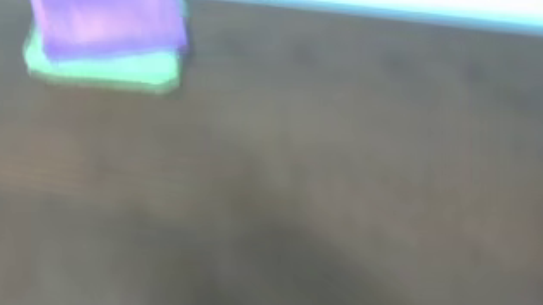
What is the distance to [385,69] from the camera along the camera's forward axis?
26.15 inches

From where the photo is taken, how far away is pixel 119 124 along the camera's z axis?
55.8cm

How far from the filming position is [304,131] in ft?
1.923

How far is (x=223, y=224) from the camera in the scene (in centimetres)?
50.3

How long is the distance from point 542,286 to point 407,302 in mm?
122

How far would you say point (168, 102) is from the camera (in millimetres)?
588

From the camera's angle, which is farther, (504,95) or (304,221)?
(504,95)

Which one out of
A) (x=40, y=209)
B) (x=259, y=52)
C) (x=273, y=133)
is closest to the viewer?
(x=40, y=209)

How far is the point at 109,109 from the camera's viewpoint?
570 mm

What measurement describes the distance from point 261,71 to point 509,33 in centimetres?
33.1

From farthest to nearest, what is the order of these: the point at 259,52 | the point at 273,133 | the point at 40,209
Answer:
the point at 259,52, the point at 273,133, the point at 40,209

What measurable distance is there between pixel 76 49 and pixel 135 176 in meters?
0.157

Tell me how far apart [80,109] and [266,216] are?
0.225 m

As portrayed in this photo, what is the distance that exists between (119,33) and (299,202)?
254 millimetres

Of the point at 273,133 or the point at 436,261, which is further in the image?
the point at 273,133

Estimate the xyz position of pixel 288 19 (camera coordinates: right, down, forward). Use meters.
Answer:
(0.019, -0.166, 0.703)

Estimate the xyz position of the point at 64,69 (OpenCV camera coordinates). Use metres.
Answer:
(-0.225, -0.090, 0.582)

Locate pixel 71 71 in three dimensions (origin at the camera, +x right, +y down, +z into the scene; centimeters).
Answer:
(-21.7, -8.8, 58.4)

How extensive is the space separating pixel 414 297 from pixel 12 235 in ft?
1.131

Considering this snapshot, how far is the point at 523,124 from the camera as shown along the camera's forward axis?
0.633 m

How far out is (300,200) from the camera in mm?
531

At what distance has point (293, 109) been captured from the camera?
604 mm

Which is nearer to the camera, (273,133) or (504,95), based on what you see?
(273,133)
